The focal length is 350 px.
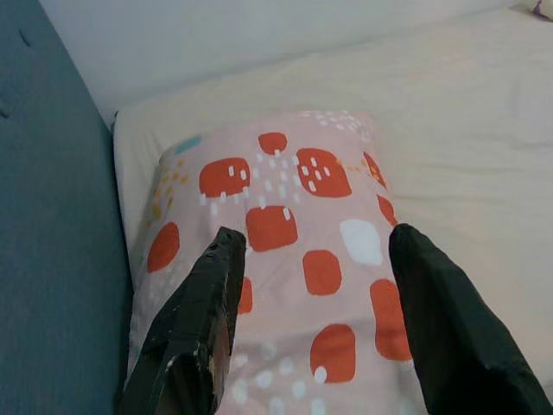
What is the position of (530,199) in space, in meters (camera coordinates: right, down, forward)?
(0.418, -0.015, 0.587)

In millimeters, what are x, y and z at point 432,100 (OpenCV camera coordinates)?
(343, -243, 797)

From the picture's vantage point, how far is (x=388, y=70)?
0.864m

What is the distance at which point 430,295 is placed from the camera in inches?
3.09

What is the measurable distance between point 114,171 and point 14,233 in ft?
1.446

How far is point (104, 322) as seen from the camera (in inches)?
15.83

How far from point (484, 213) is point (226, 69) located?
667mm

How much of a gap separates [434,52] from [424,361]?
1.014 m

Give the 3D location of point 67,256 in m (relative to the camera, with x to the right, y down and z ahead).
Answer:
(-0.227, 0.051, 0.374)

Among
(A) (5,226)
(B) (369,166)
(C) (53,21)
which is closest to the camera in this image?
(A) (5,226)

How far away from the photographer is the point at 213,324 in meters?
0.071

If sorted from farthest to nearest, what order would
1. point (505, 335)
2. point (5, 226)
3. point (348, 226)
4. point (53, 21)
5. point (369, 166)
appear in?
point (53, 21), point (369, 166), point (348, 226), point (5, 226), point (505, 335)

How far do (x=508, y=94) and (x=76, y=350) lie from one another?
94.8 cm

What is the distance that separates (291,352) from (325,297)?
0.186 ft

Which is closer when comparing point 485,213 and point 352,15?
point 485,213

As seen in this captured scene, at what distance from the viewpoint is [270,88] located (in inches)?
33.13

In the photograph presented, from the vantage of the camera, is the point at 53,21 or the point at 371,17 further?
the point at 371,17

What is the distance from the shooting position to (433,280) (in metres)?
0.079

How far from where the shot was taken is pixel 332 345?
0.961ft

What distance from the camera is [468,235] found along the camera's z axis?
1.781ft

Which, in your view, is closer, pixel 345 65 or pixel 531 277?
pixel 531 277

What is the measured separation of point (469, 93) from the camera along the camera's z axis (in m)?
0.812
